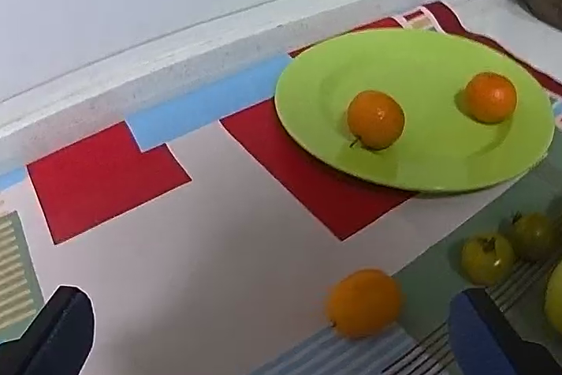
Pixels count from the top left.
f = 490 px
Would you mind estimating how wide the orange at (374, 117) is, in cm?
4.0 cm.

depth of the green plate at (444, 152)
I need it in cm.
32.8 cm.

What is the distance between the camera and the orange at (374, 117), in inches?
12.4 in.

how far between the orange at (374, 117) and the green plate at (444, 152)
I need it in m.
0.060 m.

